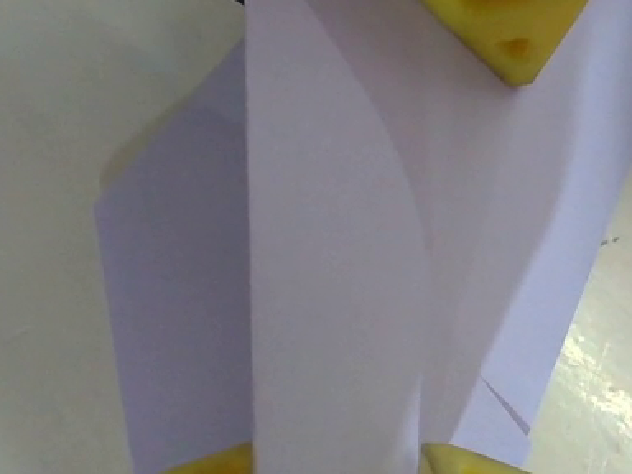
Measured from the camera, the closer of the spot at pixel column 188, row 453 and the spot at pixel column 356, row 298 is the spot at pixel column 356, row 298.
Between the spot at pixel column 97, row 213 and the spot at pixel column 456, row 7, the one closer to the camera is the spot at pixel column 456, row 7.
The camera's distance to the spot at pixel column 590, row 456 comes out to 12.0 cm.
